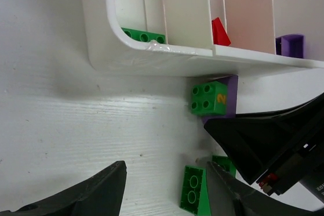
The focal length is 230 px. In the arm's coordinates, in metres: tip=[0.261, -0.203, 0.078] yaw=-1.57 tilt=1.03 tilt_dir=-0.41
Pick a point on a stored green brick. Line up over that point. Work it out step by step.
Stored green brick: pixel (142, 36)
Where the gripper would land: (127, 160)
Offset right in the image ≈ 0.006 m
Offset up in the image ≈ 0.110 m
Image right, in the arm's axes = (cos(yaw), sin(yaw)) = (cos(-1.57), sin(-1.57)) = (0.001, -1.000)
Image up, in the arm's axes = (-sin(yaw), cos(yaw)) = (1.000, 0.001)
Move = offset right · image right + offset up · image up = 0.006 · (0.001, -1.000) + 0.110 · (1.000, 0.001) = (0.110, -0.006) m
New position = tip + move = (0.261, -0.203) + (0.110, -0.006) = (0.371, -0.209) m
Distance to move = √(0.110² + (-0.006)²) = 0.110 m
Lined up before the move (within 0.02 m)? 0.110 ≥ 0.02, so no
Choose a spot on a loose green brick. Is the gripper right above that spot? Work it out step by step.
Loose green brick: pixel (193, 190)
Where the gripper would land: (127, 160)
Offset right in the image ≈ 0.068 m
Offset up in the image ≈ -0.034 m
Image right, in the arm's axes = (cos(yaw), sin(yaw)) = (cos(-1.57), sin(-1.57)) = (0.001, -1.000)
Image up, in the arm's axes = (-sin(yaw), cos(yaw)) = (1.000, 0.001)
Move = offset right · image right + offset up · image up = 0.068 · (0.001, -1.000) + (-0.034) · (1.000, 0.001) = (-0.034, -0.068) m
New position = tip + move = (0.261, -0.203) + (-0.034, -0.068) = (0.227, -0.271) m
Distance to move = √((-0.034)² + (-0.068)²) = 0.076 m
Lined up (within 0.02 m)? 0.076 ≥ 0.02, so no
